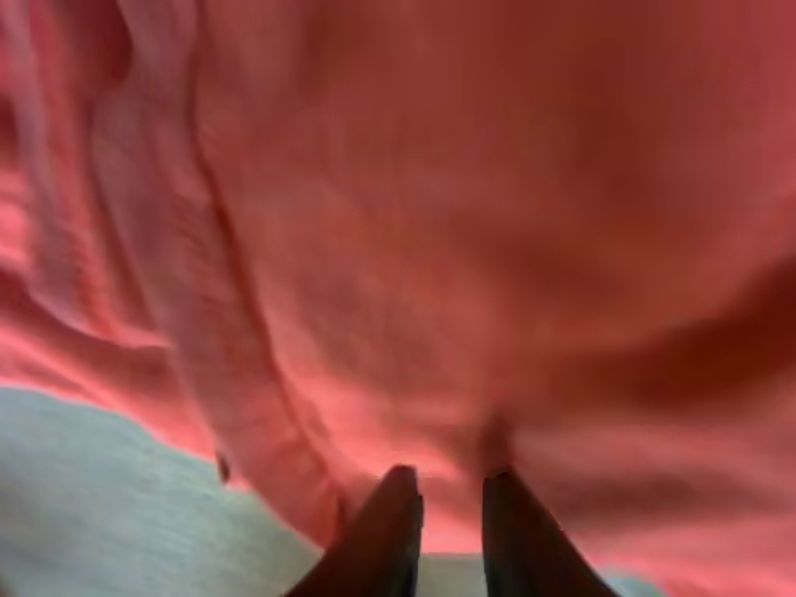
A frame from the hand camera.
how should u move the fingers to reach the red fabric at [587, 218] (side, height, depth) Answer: right: 1.9 centimeters, up: 5.1 centimeters, back: 0.2 centimeters
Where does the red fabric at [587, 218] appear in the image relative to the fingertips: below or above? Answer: above
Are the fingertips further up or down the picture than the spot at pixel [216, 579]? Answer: up
